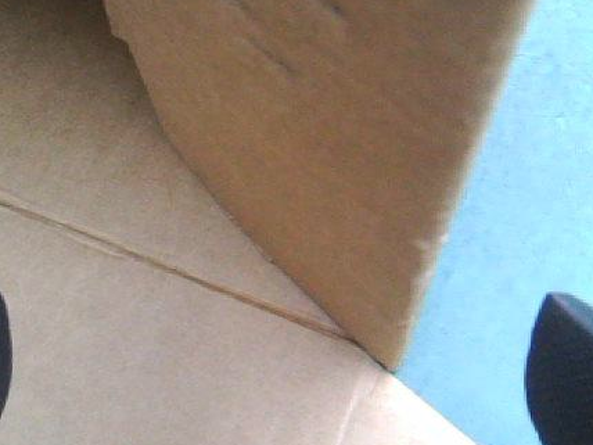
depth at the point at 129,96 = 0.24 m
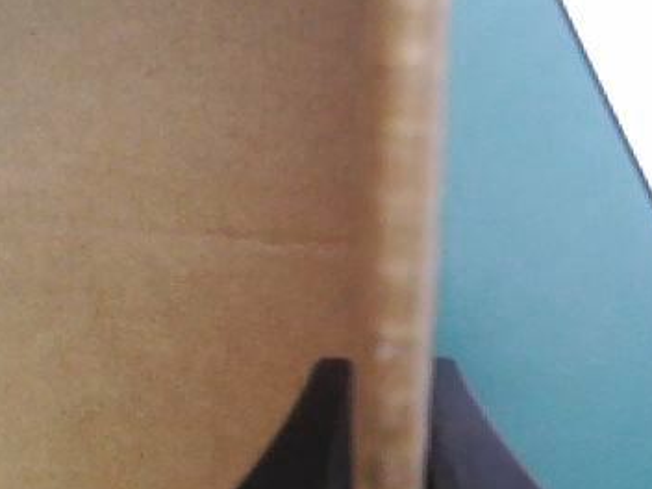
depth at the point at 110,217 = 0.18 m
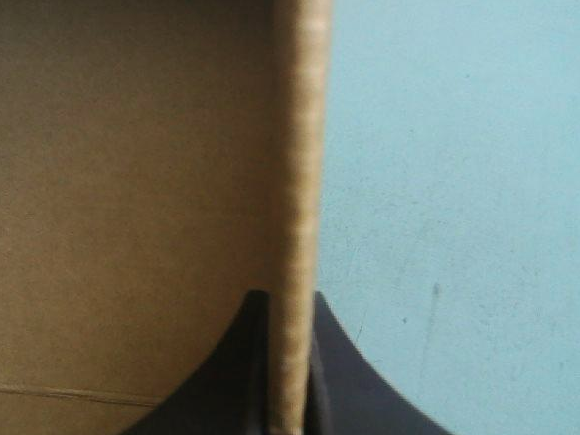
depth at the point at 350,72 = 0.46 m
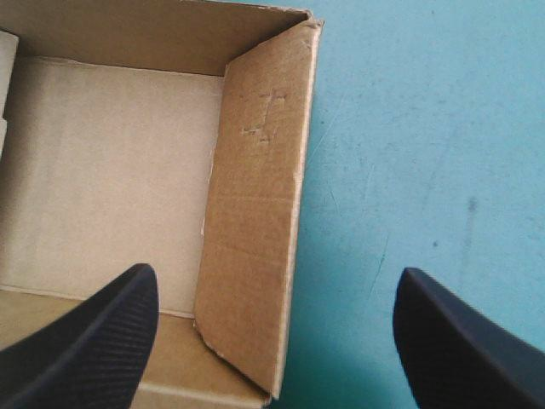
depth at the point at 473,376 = 0.08 m
